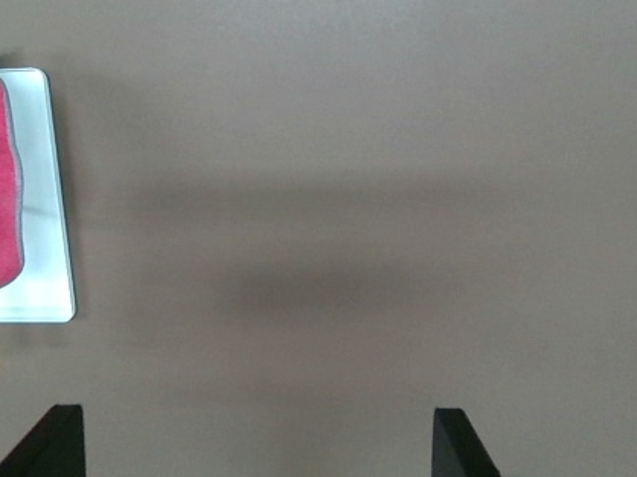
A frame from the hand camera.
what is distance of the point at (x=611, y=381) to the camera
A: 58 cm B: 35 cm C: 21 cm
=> A
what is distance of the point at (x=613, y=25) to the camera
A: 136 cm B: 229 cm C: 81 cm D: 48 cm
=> D
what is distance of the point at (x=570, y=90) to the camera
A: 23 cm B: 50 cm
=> B
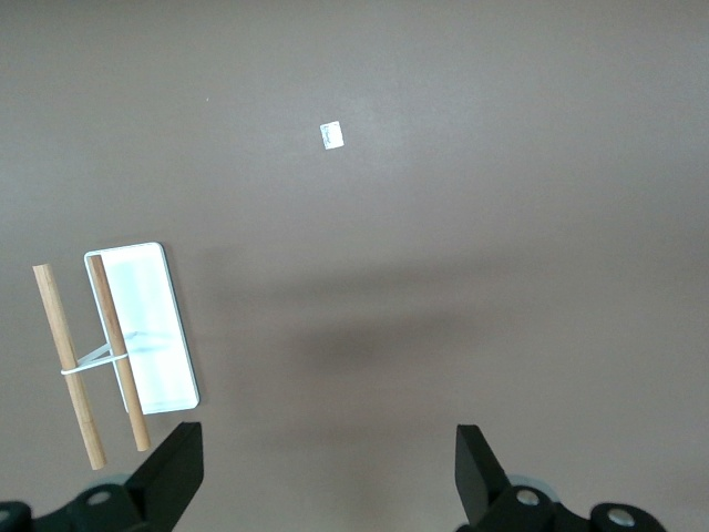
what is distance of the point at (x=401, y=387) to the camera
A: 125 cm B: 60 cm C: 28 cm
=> B
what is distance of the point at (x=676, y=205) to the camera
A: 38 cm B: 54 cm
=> B
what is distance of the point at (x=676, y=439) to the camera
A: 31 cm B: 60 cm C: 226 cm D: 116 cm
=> B
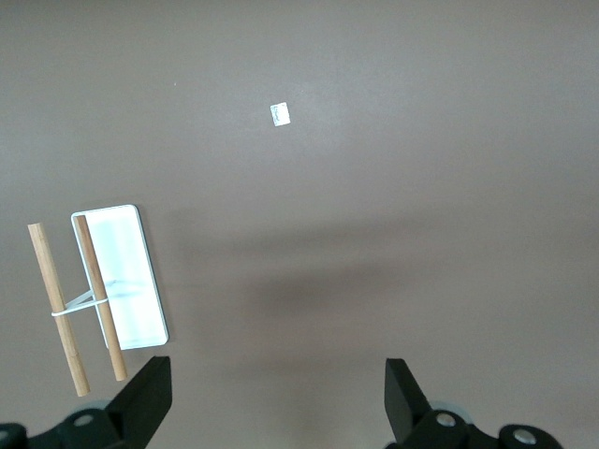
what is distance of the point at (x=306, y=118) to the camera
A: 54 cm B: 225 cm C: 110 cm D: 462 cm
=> A
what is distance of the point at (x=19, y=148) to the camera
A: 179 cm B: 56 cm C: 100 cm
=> B
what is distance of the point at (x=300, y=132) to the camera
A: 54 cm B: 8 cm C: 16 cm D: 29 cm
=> A
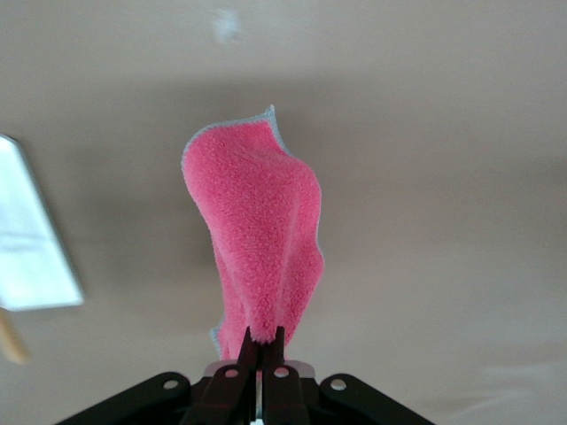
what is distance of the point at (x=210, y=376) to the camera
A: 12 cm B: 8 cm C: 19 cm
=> A
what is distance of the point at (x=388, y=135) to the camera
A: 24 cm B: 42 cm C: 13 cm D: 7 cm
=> B
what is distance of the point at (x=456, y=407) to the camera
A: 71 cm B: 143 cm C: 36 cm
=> A
